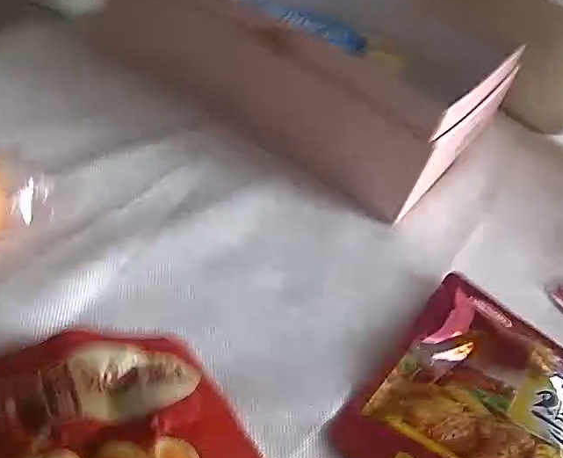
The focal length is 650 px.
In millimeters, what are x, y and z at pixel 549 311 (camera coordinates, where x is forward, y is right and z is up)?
(323, 142, -38)

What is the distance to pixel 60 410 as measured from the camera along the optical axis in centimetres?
16.5

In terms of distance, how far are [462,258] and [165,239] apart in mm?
156

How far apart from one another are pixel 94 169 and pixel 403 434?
0.17m

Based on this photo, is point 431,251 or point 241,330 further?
point 431,251

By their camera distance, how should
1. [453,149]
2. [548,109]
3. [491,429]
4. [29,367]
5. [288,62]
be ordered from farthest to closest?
[548,109] > [453,149] > [288,62] > [491,429] > [29,367]

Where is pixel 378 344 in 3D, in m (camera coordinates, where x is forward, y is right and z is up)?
(0.256, 0.039, -0.044)

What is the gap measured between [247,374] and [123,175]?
112mm

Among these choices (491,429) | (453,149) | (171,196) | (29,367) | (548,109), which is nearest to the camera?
(29,367)

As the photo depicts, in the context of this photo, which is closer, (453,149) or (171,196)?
(171,196)

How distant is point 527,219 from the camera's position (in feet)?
1.28

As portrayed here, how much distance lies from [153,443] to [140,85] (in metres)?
0.23

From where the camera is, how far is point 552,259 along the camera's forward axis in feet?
1.20

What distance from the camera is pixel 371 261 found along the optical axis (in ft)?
0.97

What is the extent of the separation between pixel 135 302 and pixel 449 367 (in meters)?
0.12

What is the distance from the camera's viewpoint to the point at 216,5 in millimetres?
324

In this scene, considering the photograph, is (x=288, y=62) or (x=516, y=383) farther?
(x=288, y=62)

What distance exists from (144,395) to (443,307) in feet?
0.48

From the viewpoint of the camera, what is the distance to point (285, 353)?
234mm

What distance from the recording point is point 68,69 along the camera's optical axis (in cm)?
34.4

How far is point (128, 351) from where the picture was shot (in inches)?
7.50

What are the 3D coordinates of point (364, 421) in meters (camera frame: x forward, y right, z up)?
(0.216, 0.030, -0.064)

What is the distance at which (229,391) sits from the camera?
8.33 inches
